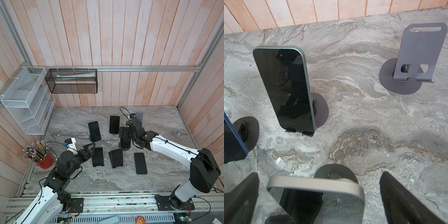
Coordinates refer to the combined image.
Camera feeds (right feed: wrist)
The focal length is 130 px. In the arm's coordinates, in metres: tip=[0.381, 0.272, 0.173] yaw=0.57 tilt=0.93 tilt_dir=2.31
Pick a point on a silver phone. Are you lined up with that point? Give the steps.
Silver phone: pixel (315, 187)
Going straight down, the gripper lands at: (321, 180)
Gap right in the image ≈ -0.002 m
Gap up in the image ≈ -0.003 m
Image right, in the arm's axes = (cos(yaw), sin(yaw)) = (cos(0.57), sin(0.57)) = (0.842, 0.540)
Image up, in the arm's axes = (-sin(yaw), cos(yaw)) = (-0.540, 0.842)
Move = gap right × image right + gap up × image up = -0.002 × (0.842, 0.540) + (-0.003) × (-0.540, 0.842) = (0.000, -0.004) m
Target = tip + move = (0.381, 0.272) + (0.000, -0.004) = (0.381, 0.268) m
Length of the move = √(0.000² + (-0.004)²) = 0.004 m
Lined up (within 0.02 m)? 0.004 < 0.02, so yes
